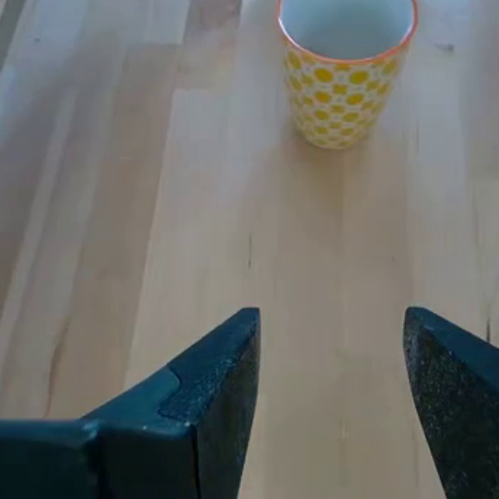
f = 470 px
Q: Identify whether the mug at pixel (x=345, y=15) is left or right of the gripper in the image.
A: Right
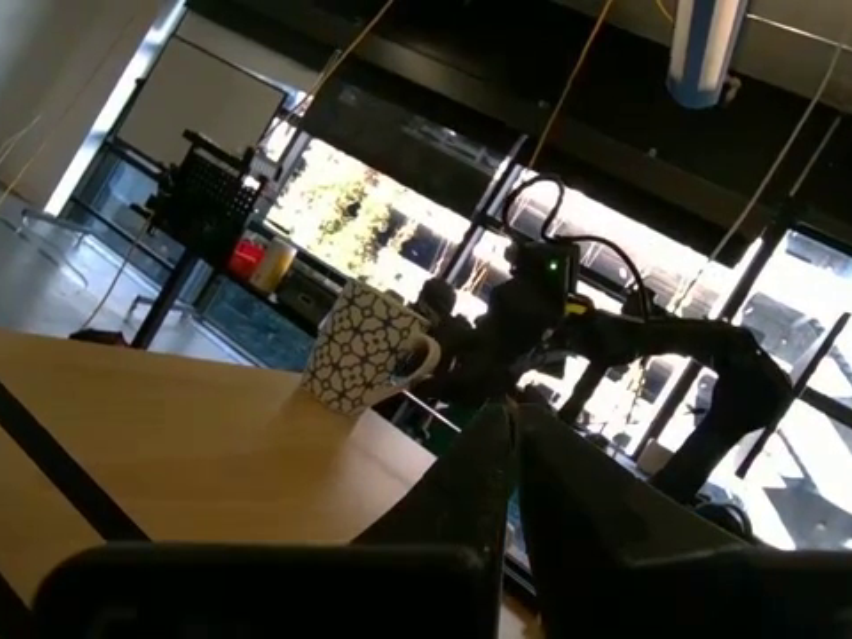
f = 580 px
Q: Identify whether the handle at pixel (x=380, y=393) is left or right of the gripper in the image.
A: Left
